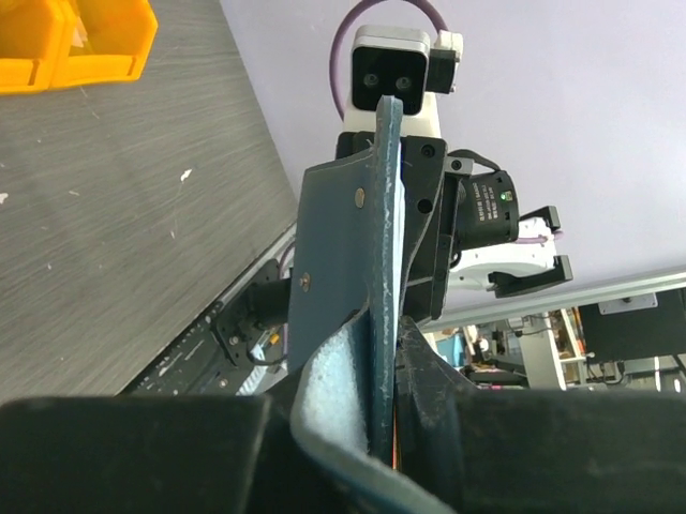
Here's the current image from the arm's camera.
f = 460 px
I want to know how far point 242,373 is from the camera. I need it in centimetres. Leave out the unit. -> 60.8
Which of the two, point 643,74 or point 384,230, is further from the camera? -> point 643,74
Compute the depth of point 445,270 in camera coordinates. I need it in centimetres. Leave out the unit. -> 25.7
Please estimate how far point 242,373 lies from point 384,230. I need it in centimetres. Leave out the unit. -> 52.8
